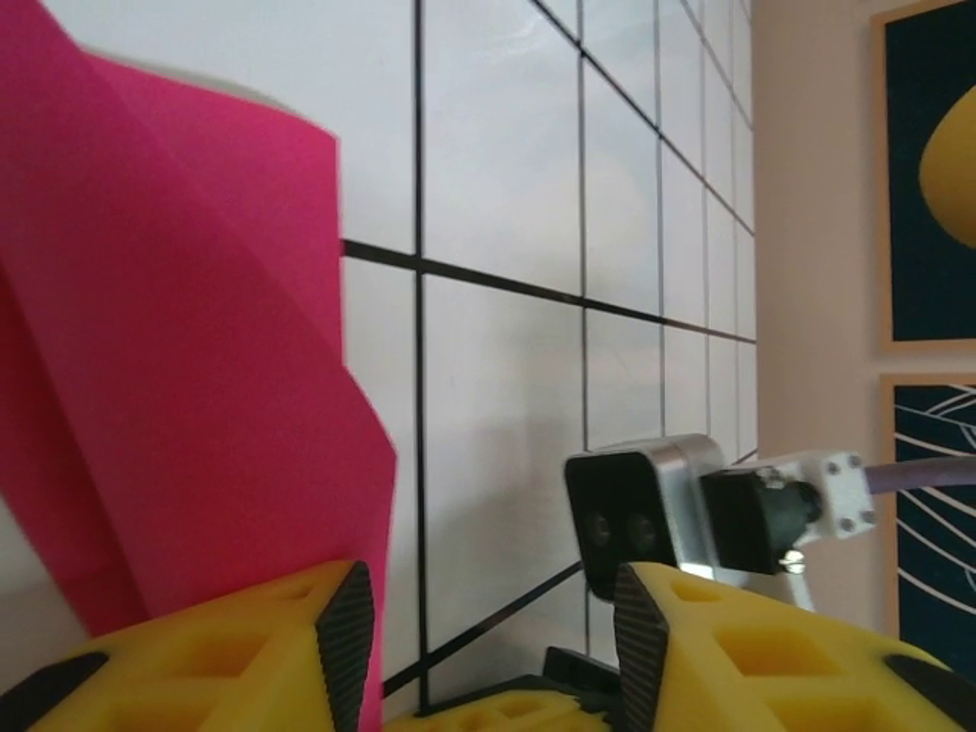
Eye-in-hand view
Projected onto the approach axis, the distance from the fingertips to the paper at <183, 337> comes to 15 millimetres.
The TCP must translate sideways to align with the paper at <183, 337>, by 47 millimetres to the left.
